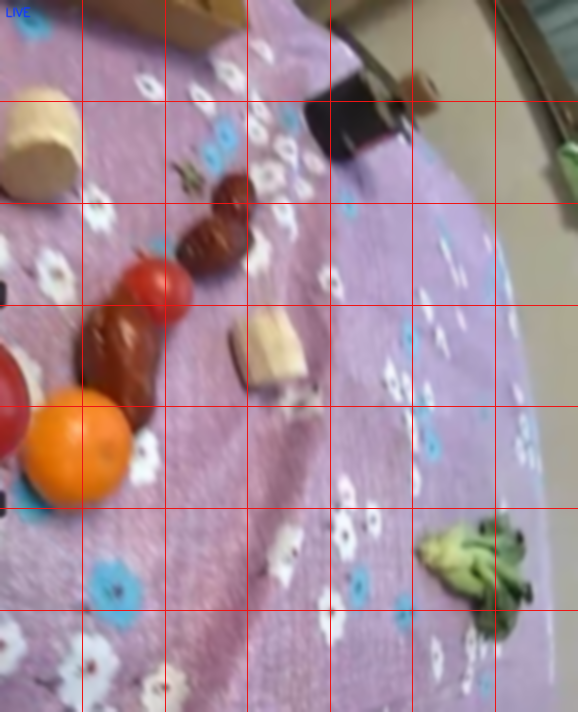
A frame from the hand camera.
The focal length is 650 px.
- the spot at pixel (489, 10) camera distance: 174.1 centimetres
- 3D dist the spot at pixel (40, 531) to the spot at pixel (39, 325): 7.1 centimetres
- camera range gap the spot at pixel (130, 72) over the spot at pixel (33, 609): 12.6 centimetres
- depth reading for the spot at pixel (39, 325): 21.3 centimetres
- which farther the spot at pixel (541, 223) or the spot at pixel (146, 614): the spot at pixel (541, 223)
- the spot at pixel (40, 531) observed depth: 18.9 centimetres
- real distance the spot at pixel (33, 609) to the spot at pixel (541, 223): 150.6 centimetres
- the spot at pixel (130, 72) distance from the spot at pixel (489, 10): 185.4 centimetres
